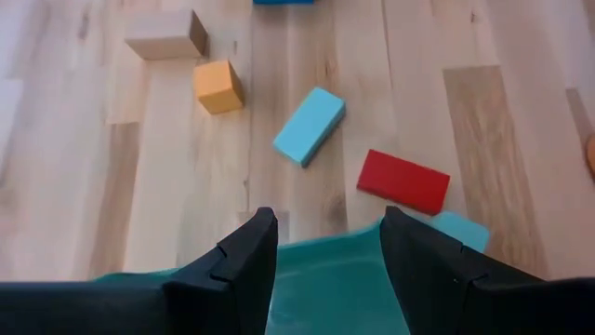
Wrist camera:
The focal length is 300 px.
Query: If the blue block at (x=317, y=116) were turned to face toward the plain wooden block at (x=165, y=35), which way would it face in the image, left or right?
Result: left
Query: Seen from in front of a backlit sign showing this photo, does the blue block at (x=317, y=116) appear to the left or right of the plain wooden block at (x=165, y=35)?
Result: right
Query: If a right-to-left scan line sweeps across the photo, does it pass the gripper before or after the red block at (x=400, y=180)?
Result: after
